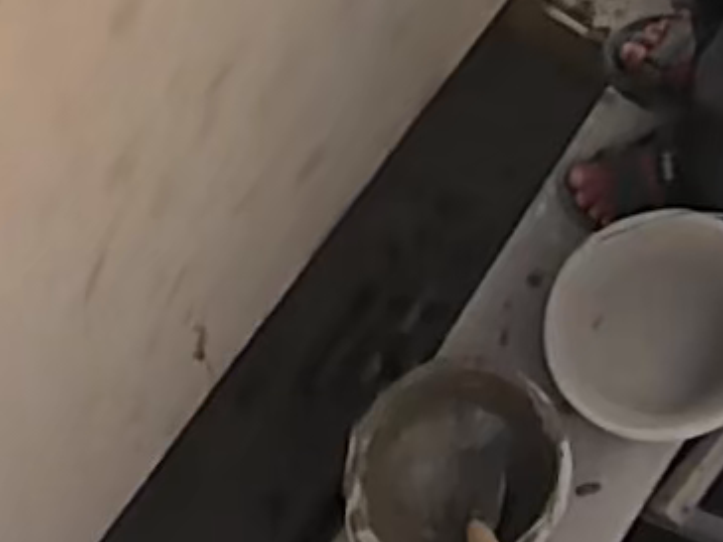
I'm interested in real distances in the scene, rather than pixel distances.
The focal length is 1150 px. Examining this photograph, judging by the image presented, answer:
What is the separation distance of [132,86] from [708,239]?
2.357ft

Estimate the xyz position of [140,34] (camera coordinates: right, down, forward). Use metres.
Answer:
(-0.137, -0.144, 0.717)

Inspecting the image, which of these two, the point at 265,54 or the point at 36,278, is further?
the point at 265,54

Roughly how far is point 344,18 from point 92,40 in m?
0.407

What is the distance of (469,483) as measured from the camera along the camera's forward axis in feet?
4.395

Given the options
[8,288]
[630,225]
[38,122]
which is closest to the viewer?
[38,122]

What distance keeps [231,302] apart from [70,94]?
0.684m

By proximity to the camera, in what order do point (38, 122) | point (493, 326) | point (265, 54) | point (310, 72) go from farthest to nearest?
point (493, 326), point (310, 72), point (265, 54), point (38, 122)

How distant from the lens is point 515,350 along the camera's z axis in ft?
4.770

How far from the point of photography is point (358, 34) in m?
1.098

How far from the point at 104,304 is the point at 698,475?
121.7 cm

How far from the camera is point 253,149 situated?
106.9cm

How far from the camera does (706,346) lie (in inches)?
51.65

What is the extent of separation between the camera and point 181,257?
43.39 inches

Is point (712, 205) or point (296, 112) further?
point (712, 205)

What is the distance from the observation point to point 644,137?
56.33 inches

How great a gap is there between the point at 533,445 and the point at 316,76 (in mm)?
480

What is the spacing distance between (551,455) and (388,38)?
47.4 centimetres

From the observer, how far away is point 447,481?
1350 mm

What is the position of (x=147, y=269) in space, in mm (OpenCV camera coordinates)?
(-195, -2, 1040)

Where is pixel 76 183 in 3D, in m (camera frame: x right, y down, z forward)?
(-0.194, -0.059, 0.778)

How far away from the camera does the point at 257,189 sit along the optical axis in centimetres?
117.4

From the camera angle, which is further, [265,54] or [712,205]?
[712,205]
